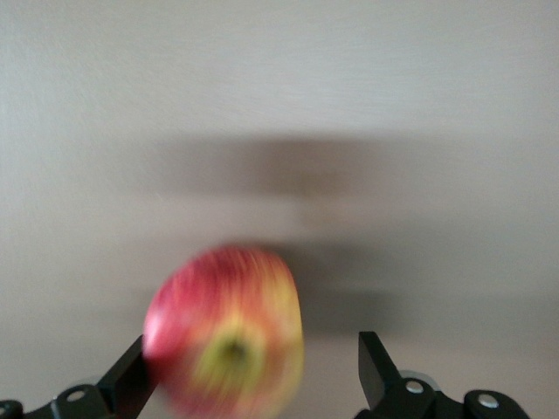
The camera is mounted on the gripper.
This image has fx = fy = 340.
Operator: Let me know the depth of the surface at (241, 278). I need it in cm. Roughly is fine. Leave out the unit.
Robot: 14
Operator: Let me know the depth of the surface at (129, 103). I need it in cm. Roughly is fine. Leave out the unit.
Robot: 17
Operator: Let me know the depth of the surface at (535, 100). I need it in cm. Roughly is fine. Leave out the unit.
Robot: 15
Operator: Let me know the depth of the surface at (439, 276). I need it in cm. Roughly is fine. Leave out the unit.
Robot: 18
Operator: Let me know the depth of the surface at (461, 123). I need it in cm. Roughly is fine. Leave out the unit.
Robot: 16
